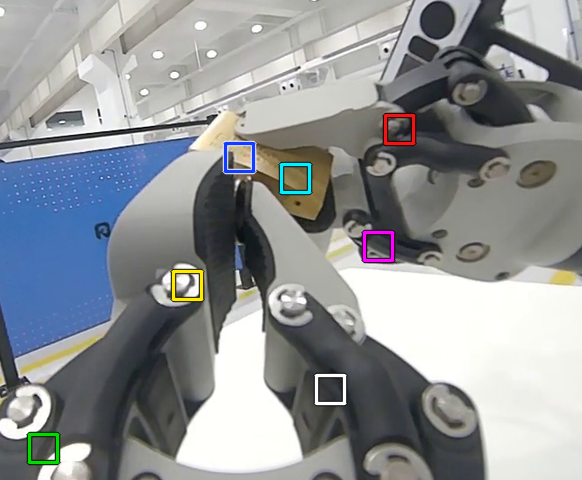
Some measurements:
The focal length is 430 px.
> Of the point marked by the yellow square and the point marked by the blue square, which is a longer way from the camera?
the point marked by the blue square
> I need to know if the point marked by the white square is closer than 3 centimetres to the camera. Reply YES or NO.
NO
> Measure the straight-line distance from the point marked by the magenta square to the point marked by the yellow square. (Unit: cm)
9.9 centimetres
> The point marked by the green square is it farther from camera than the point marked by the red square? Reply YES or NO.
NO
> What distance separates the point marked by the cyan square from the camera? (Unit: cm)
13.5 centimetres
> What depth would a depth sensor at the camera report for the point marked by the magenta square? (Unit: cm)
17.0 centimetres
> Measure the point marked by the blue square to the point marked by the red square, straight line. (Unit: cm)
5.1 centimetres
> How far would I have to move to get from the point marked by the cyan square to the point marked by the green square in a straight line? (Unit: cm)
9.5 centimetres
